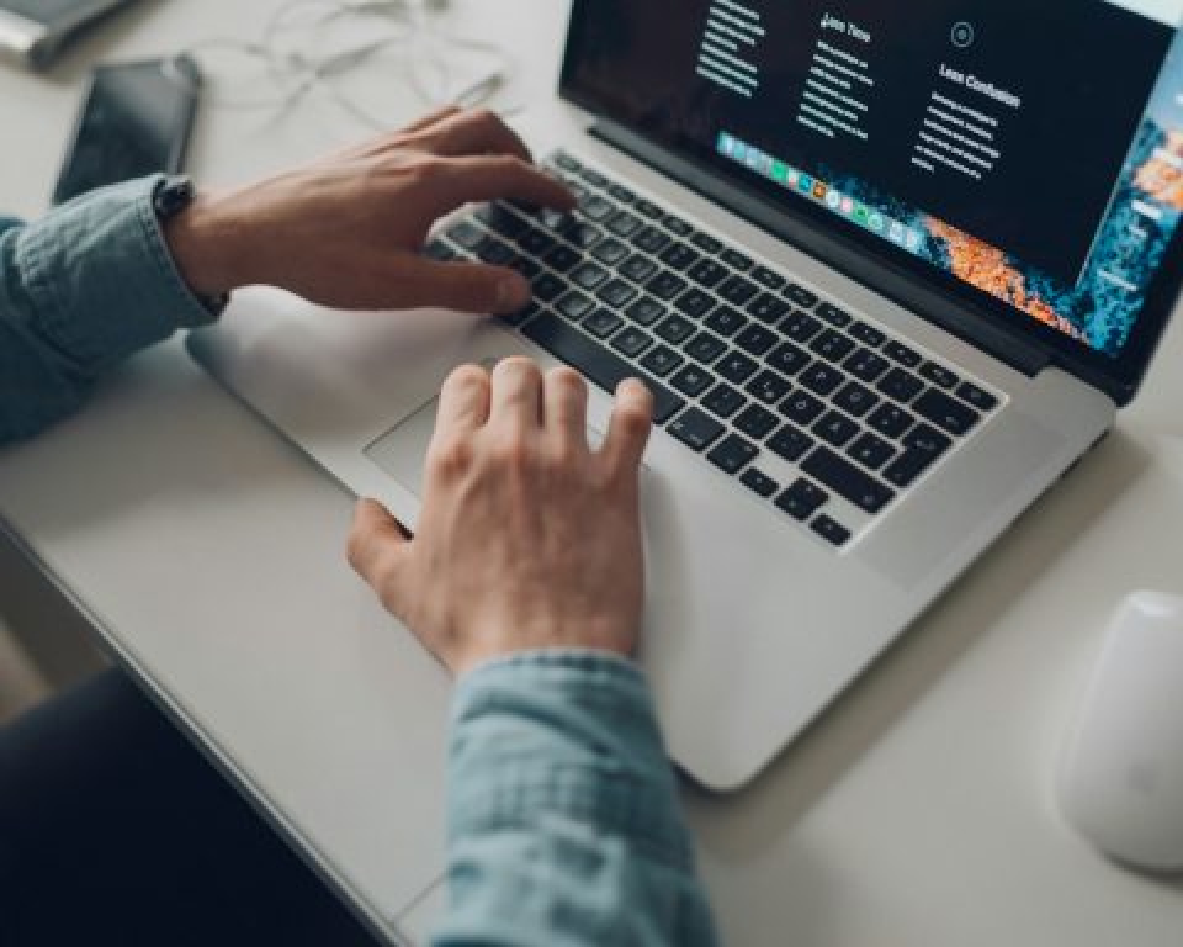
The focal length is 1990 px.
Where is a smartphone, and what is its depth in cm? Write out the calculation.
Location: (131, 124)
Endpoints: (55, 200), (193, 62)
Apparent span = √((193 − 55)² + (200 − 62)²) = 195 px
Physical span ≈ 10.4 cm
Depth = focal length × physical span ÷ apparent span = 1990 × 10.4 ÷ 195 = 106.1 cm
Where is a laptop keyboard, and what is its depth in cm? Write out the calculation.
Location: (728, 351)
Endpoints: (481, 208), (930, 469)
Apparent span = √((930 − 481)² + (469 − 208)²) = 519 px
Physical span ≈ 23.7 cm
Depth = focal length × physical span ÷ apparent span = 1990 × 23.7 ÷ 519 = 90.9 cm
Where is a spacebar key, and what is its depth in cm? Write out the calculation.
Location: (597, 361)
Endpoints: (528, 324), (678, 410)
Apparent span = √((678 − 528)² + (410 − 324)²) = 173 px
Physical span ≈ 8.0 cm
Depth = focal length × physical span ÷ apparent span = 1990 × 8.0 ÷ 173 = 92.0 cm
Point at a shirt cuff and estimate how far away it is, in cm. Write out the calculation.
Location: (563, 750)
Endpoints: (454, 709), (676, 795)
Apparent span = √((676 − 454)² + (795 − 709)²) = 238 px
Physical span ≈ 8.9 cm
Depth = focal length × physical span ÷ apparent span = 1990 × 8.9 ÷ 238 = 74.4 cm
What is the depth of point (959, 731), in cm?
80.2
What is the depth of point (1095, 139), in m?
0.850
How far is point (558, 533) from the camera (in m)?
0.814
